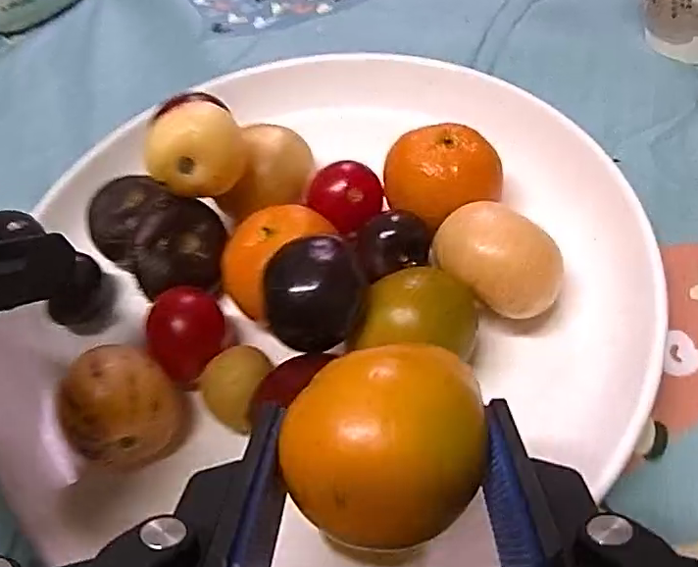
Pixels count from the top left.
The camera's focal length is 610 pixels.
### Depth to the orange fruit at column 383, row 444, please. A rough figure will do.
10 cm

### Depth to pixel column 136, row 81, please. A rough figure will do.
37 cm

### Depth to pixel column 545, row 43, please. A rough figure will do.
32 cm

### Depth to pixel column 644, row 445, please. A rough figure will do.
18 cm

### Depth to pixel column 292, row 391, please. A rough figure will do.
17 cm

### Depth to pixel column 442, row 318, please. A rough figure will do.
18 cm

